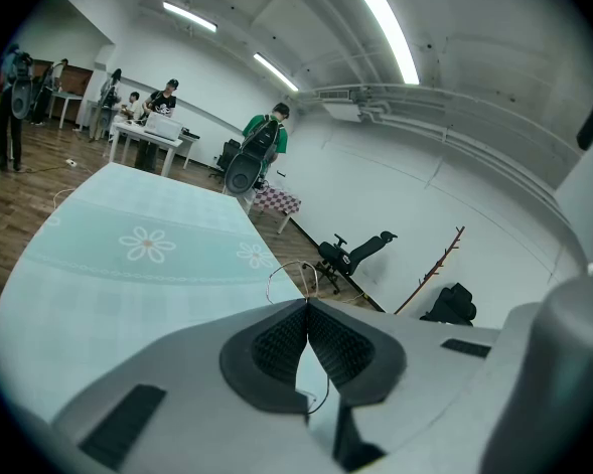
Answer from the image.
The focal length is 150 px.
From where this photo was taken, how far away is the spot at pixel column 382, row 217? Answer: 2.44 meters
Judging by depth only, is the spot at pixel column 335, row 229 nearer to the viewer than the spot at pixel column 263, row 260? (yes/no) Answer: No
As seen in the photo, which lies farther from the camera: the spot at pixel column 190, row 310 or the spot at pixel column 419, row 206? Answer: The spot at pixel column 419, row 206
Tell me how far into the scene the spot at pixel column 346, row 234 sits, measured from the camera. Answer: 2.84 meters
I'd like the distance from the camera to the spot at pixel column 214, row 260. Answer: 0.45 meters
